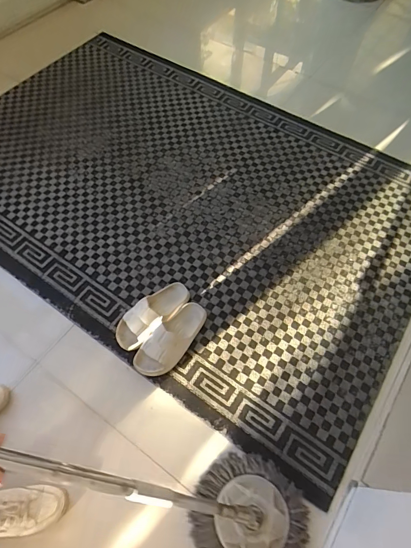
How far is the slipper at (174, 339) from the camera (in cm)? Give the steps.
Edge pixels: (202, 306), (141, 374)
Physical size parallel to the image plane ≈ 24.3 cm
Size in pixels = sqrt((202 - 141)^2 + (374 - 306)^2) = 91 px
Focal length ≈ 350 px
Depth = focal length * physical size / size in pixels = 350 * 24.3 / 91 = 93.5 cm
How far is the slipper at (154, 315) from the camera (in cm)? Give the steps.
Edge pixels: (118, 344), (182, 284)
Physical size parallel to the image plane ≈ 24.5 cm
Size in pixels = sqrt((182 - 118)^2 + (344 - 284)^2) = 88 px
Depth = focal length * physical size / size in pixels = 350 * 24.5 / 88 = 97.4 cm
